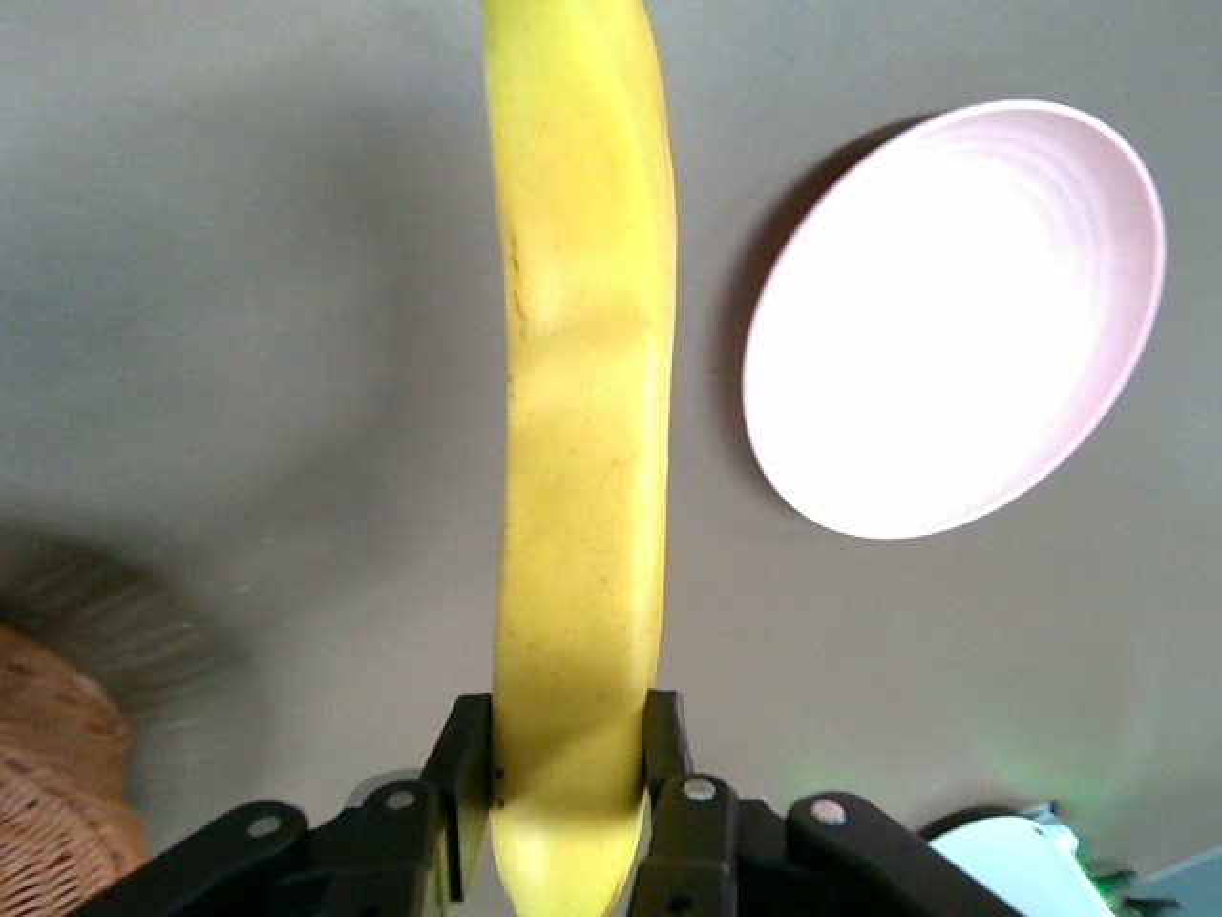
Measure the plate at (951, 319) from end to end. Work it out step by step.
Real size ≈ 19.5 cm
Opposite edges: (779, 492), (1127, 144)
Size in pixels = √((1127 − 779)² + (492 − 144)²) = 492 px
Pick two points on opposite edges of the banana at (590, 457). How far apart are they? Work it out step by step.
Real size ≈ 3.0 cm
Opposite edges: (507, 458), (667, 457)
Size in pixels = √((667 − 507)² + (458 − 457)²) = 160 px
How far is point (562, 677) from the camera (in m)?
0.139
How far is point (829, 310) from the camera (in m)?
0.312
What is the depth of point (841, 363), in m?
0.326
